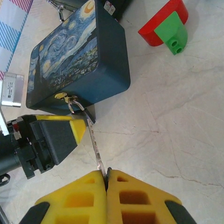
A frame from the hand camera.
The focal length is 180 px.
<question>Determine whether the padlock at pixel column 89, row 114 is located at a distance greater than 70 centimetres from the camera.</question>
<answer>No</answer>
